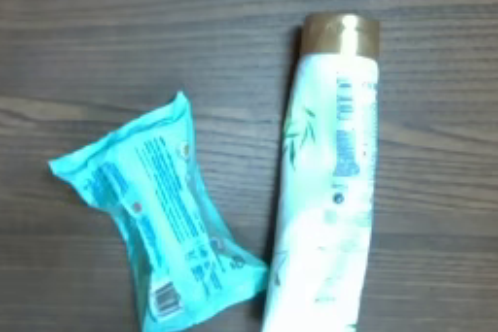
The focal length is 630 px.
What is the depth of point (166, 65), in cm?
39.2
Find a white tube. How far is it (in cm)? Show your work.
Location: (329, 158)
Opposite edges: (280, 189), (371, 200)
Apparent size = √((371 - 280)² + (200 - 189)²) = 92 px
Physical size ≈ 5.4 cm
Distance = focal length × physical size / apparent size = 630 × 5.4 / 92 = 37.0 cm
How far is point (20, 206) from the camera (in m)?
0.367
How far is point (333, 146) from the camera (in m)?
0.365
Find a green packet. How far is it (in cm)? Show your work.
Location: (135, 173)
Opposite edges: (117, 130), (213, 314)
Apparent size = √((213 - 117)² + (314 - 130)²) = 208 px
Physical size ≈ 11.9 cm
Distance = focal length × physical size / apparent size = 630 × 11.9 / 208 = 36.0 cm
